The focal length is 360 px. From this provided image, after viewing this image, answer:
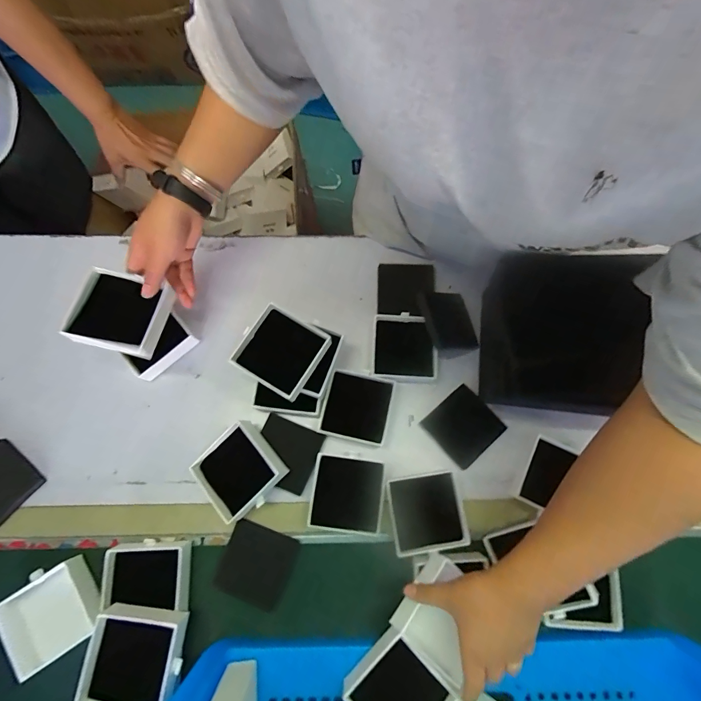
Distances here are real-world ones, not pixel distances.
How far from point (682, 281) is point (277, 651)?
0.529 metres

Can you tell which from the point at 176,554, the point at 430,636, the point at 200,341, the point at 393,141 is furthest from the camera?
the point at 200,341

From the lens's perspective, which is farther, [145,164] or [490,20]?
[145,164]

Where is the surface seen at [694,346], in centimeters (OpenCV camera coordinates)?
(20.5, -0.2, 20.8)

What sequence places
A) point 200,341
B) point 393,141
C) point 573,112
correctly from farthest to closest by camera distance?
point 200,341 > point 393,141 > point 573,112

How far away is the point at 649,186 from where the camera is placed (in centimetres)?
17.8

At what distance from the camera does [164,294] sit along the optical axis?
0.432 metres

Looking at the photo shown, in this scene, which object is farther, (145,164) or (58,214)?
(58,214)

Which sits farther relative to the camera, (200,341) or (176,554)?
(200,341)

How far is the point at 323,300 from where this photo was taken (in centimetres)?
56.3

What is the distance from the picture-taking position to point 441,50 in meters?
0.217

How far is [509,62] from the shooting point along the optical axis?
0.201 m

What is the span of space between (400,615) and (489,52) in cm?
48.8

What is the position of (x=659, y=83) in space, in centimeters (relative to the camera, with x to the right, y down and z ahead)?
(13.9, -12.0, 15.9)

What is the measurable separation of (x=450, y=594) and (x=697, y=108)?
0.398m

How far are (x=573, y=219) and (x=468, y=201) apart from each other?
81 mm

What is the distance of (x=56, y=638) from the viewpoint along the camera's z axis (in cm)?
42.1

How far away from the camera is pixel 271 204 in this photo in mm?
1020

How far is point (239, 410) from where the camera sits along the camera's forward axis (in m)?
0.493

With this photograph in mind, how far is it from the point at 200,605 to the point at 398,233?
0.559m

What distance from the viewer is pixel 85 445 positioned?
1.682 ft

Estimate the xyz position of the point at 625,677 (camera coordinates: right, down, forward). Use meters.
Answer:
(0.322, 0.382, 0.404)

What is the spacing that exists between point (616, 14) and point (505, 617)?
1.372 feet
